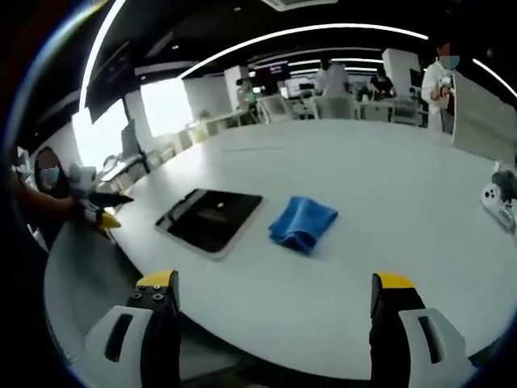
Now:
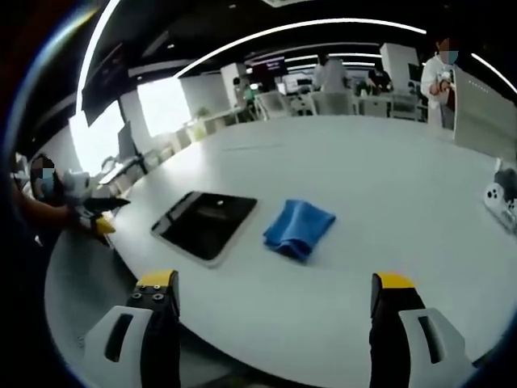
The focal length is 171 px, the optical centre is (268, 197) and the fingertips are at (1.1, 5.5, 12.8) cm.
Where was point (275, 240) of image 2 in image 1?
[281, 233]
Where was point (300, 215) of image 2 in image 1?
[304, 211]
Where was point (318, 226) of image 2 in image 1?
[322, 220]
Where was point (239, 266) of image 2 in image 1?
[244, 258]
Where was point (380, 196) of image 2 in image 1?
[380, 195]
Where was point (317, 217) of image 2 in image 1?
[320, 212]
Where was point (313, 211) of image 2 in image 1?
[317, 207]
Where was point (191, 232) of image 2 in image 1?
[196, 227]
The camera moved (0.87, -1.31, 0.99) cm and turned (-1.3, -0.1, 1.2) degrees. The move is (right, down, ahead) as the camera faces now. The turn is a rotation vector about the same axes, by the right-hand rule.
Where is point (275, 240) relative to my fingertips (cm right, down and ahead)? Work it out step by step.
Match in image 1: (281, 233)
Lens distortion: too large to triangulate
Estimated depth ≈ 23.8 cm
Right of the camera ≈ 1.1 cm
Down from the camera ≈ 6.1 cm
From the fingertips = (right, down, depth) - fingertips = (1.1, 6.1, 23.8) - (1.1, 5.5, 12.8) = (0.0, 0.6, 11.0) cm
Between the fingers? no
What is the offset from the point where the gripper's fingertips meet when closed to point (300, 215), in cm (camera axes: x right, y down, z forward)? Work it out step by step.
Match in image 1: (304, 211)
Lens distortion: small
With the camera's turn undone = (304, 211) rotated by (1.3, 0.1, -1.2) degrees = (305, 206)
Shift in y = 206 - 215 = -9 px, too small to triangulate
Estimated depth ≈ 24.6 cm
Right of the camera = (x - centre x) * depth / focal length = (300 - 268) * 24.6 / 171 = 4.6 cm
Down from the camera = (y - centre y) * depth / focal length = (215 - 197) * 24.6 / 171 = 2.6 cm
From the fingertips = (right, down, depth) - fingertips = (4.6, 2.6, 24.6) - (1.1, 5.5, 12.8) = (3.5, -2.9, 11.8) cm
Between the fingers? no
